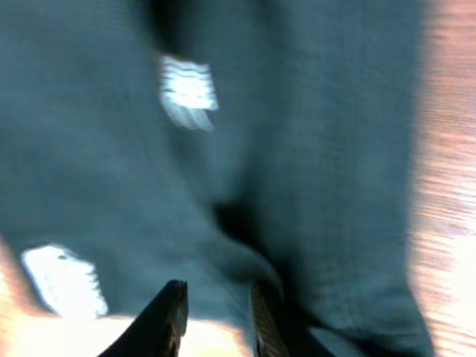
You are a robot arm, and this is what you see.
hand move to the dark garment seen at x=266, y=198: right 17 mm, up 18 mm, forward 26 mm
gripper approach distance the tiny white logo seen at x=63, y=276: 71 mm
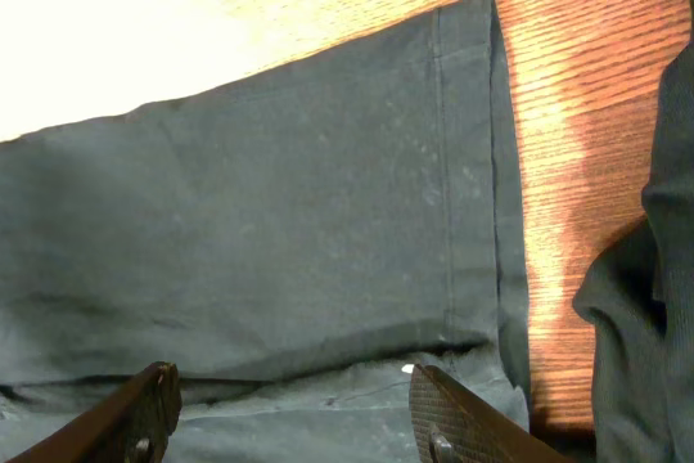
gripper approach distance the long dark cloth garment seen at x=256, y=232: 146 mm
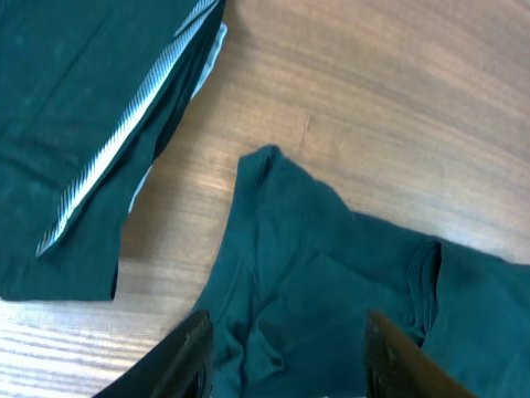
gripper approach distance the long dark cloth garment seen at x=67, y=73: 139 mm
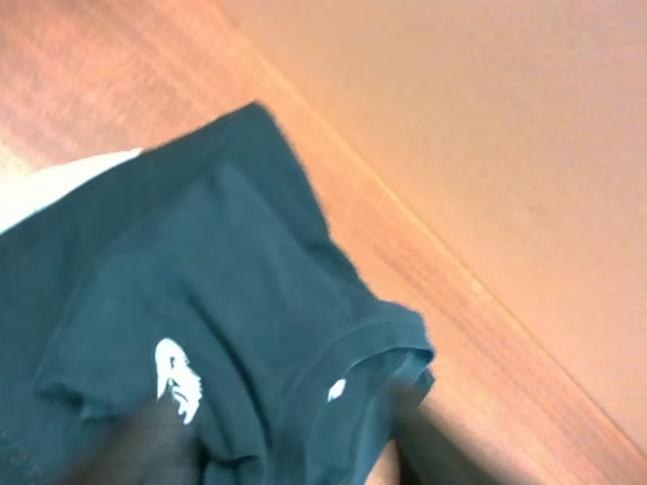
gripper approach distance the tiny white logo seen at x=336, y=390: 120 mm
